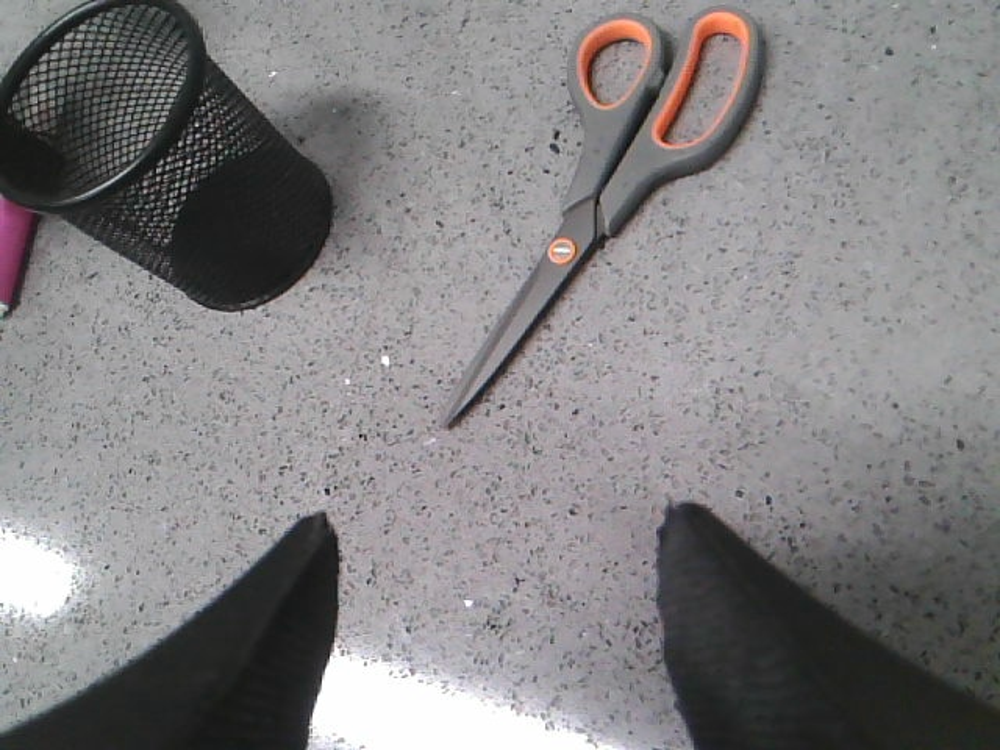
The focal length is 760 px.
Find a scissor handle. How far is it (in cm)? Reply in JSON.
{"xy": [653, 160], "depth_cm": 28.9}
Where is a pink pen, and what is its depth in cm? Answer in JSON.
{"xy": [22, 225], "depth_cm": 38.5}
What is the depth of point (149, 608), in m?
0.298
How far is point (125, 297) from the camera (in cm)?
35.7
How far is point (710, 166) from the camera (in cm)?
29.4
